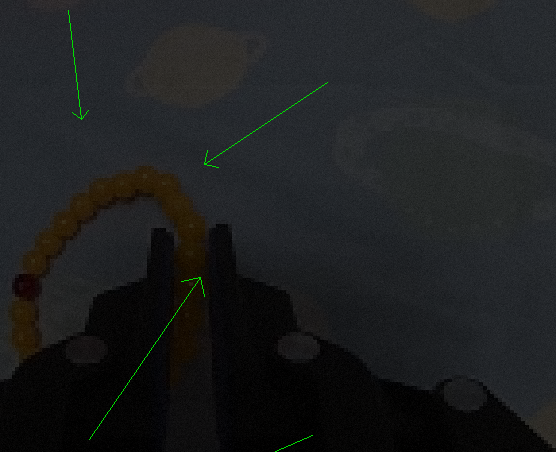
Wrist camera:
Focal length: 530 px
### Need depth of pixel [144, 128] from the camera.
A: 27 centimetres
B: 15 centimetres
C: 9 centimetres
B: 15 centimetres

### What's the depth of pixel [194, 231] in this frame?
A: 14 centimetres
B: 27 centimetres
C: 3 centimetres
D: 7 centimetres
A: 14 centimetres

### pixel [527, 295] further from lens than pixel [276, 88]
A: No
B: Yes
A: No

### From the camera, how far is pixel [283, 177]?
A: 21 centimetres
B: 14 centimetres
B: 14 centimetres

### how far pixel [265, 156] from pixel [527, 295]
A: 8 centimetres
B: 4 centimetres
A: 8 centimetres

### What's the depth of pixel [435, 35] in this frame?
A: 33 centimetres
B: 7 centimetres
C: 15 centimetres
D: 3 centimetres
C: 15 centimetres

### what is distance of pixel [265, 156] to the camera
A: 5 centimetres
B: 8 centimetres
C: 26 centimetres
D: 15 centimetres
D: 15 centimetres

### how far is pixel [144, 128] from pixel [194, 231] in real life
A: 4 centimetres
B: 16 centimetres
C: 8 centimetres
A: 4 centimetres

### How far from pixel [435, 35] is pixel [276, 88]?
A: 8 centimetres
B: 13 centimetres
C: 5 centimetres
C: 5 centimetres

